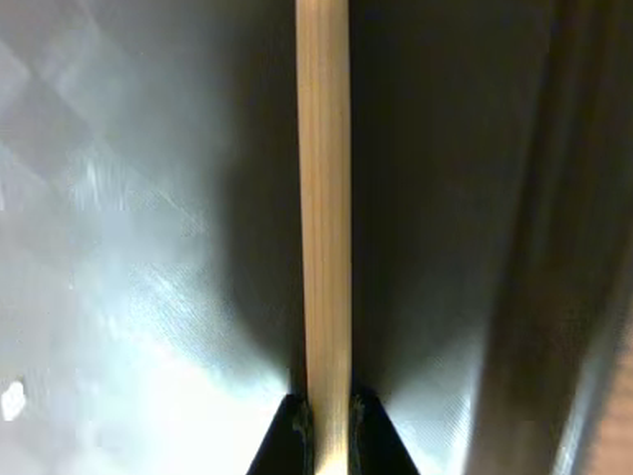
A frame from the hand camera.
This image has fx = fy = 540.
What's the range from the camera to pixel x=436, y=337? Answer in a sentence.
Pixel x=436, y=337 sits about 3.7 inches away.
The thin wooden chopstick at x=324, y=178 or pixel x=28, y=405, farther from camera? Answer in a sentence.
It would be pixel x=28, y=405.
Depth to pixel x=41, y=212, please. Answer in a sentence.
Its depth is about 3.6 inches.
Calculate the distance from pixel x=628, y=459 to the thin wooden chopstick at x=324, y=178. Tell me briefly.
3.2 inches
How much distance separates the camera from pixel x=559, y=86? Answer in a sentence.
That's 3.1 inches.
From the camera's point of view, is pixel x=628, y=459 more than 1.7 inches away?
yes
